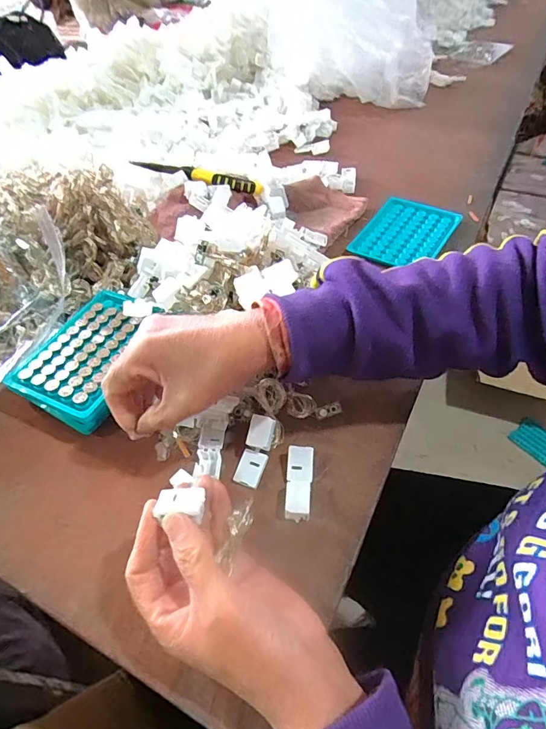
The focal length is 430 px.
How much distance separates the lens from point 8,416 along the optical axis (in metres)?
0.386

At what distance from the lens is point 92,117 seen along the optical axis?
0.731 m

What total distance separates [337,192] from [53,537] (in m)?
0.513

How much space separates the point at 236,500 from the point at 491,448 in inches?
41.25

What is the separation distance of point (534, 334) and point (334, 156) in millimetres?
497

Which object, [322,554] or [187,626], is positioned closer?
[187,626]

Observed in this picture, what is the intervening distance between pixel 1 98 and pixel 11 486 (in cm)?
65.6

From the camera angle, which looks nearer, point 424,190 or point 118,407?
point 118,407

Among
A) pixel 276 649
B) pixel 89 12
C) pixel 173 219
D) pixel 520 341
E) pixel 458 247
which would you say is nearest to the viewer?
pixel 276 649

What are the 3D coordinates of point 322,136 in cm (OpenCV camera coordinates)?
(8.3, -38.1, 72.3)

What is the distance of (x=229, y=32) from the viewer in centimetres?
81.5

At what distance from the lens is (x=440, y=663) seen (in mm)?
270

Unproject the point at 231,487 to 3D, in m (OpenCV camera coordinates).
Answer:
(-0.032, 0.094, 0.329)

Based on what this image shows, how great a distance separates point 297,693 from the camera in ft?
0.684

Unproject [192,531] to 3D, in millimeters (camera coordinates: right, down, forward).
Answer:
(-44, 92, 237)

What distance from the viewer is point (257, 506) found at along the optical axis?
1.044 ft

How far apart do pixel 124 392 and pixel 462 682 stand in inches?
10.53

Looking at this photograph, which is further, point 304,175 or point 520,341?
point 304,175

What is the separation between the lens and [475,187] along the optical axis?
63.1cm

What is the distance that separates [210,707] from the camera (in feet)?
0.807

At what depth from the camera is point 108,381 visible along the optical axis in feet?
0.931

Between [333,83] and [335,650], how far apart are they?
865 mm

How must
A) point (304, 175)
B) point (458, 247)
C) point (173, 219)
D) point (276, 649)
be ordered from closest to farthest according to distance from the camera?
point (276, 649) < point (173, 219) < point (458, 247) < point (304, 175)
